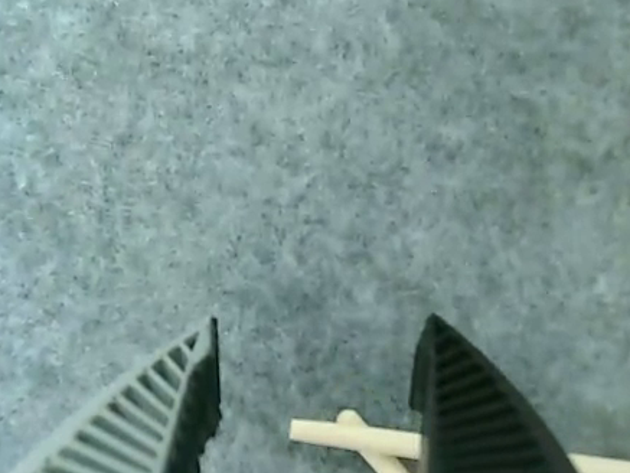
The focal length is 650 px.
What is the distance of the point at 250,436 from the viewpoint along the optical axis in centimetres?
16.6

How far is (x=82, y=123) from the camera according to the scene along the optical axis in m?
0.175

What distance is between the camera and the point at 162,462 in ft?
0.302

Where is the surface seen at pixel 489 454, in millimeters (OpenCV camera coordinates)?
(25, 32, 94)

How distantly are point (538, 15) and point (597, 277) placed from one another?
0.235ft

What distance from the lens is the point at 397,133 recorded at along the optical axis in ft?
0.575

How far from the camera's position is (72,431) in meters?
0.095

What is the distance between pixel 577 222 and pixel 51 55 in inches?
5.79

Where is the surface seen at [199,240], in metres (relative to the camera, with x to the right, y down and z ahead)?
(-0.031, 0.001, 0.171)

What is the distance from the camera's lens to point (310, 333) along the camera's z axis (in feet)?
0.554

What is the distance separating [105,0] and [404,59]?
8.3cm

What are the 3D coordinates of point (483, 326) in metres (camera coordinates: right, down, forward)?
(0.043, 0.023, 0.169)

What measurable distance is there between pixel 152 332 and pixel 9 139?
6.5 cm

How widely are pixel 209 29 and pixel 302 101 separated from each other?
0.032m

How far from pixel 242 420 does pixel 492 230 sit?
0.268ft

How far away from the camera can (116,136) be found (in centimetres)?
17.4

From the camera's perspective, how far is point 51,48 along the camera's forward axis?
0.177m

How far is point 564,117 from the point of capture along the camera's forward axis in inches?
6.90
